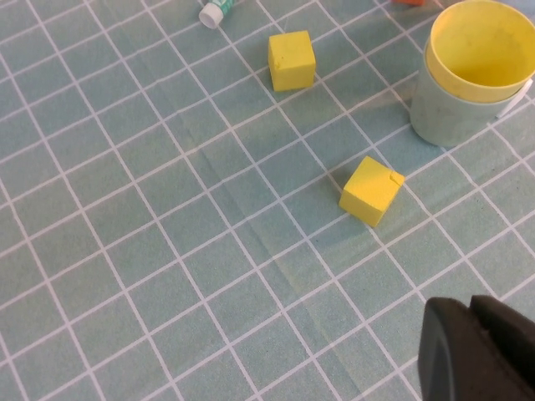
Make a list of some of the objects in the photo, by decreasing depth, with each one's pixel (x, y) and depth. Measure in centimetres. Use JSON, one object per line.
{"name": "yellow cube", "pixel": [292, 61], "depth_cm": 42.9}
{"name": "yellow cup", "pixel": [483, 51], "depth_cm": 40.6}
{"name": "light green cup", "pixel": [442, 119], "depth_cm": 38.8}
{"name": "yellow cube", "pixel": [373, 187], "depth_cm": 38.6}

